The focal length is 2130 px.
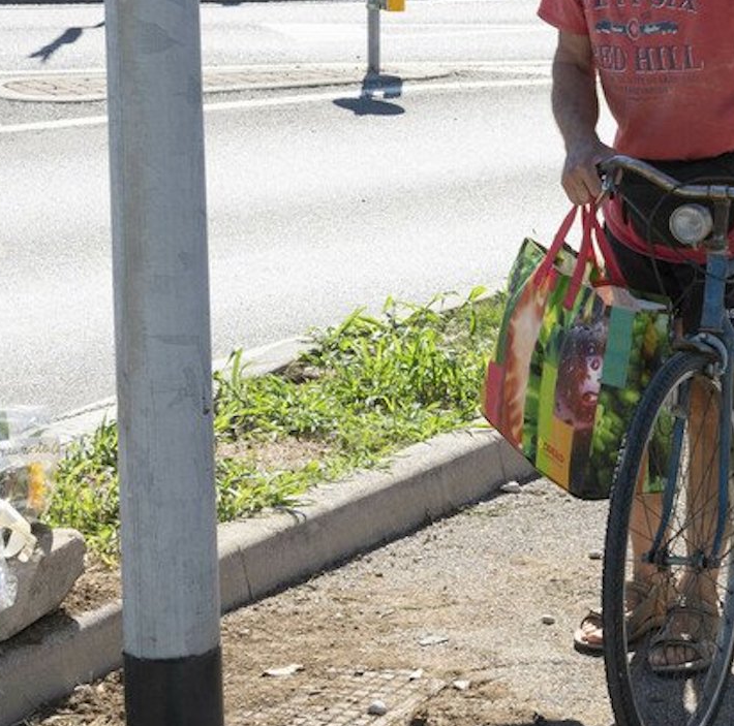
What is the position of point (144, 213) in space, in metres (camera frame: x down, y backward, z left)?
(-0.27, -3.84, 0.40)

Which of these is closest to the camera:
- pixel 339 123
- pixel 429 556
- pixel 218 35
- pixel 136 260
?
pixel 136 260

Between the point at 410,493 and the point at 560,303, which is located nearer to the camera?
the point at 560,303

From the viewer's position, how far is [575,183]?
4219 millimetres

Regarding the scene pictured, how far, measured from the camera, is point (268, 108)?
41.0 ft

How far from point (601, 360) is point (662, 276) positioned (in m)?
0.45

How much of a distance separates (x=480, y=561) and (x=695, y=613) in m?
1.02

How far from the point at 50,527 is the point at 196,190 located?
0.97 meters

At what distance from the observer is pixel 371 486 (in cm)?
534

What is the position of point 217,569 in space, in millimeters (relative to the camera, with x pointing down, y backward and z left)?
(399, -4128, 288)

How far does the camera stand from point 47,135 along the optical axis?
11575 mm

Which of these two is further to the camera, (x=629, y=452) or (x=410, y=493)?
(x=410, y=493)

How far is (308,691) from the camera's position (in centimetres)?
447

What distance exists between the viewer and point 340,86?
43.8 ft

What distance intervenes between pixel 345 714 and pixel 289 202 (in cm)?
590

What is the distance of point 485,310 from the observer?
708 centimetres

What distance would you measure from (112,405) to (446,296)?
6.52 ft

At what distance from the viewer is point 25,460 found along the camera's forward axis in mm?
4567

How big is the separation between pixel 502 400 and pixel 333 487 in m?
1.03

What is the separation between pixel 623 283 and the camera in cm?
460

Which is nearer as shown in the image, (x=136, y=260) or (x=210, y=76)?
(x=136, y=260)

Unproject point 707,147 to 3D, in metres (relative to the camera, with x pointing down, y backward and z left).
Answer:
(-0.45, -4.39, -0.70)

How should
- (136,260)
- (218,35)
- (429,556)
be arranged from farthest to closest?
(218,35)
(429,556)
(136,260)
